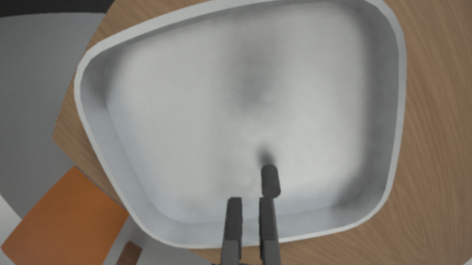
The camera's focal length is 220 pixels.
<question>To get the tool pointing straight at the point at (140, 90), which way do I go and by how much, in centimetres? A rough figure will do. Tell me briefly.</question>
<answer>Move the gripper 10 cm left and 4 cm up.</answer>
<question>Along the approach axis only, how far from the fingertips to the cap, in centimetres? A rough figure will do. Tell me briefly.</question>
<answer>Looks like 6 cm.</answer>
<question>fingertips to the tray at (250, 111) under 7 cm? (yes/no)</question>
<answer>no</answer>
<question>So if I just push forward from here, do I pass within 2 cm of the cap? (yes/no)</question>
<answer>no</answer>
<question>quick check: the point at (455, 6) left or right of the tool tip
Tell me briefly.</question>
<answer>Going by the photo, right.</answer>
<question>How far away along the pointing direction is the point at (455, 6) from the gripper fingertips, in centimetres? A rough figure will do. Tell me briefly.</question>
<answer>That'd be 9 cm.</answer>
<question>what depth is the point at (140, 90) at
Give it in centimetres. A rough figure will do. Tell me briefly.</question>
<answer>I'd estimate 18 cm.</answer>
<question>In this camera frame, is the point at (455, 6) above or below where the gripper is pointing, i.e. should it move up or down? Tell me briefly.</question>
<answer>Nudge it up.</answer>
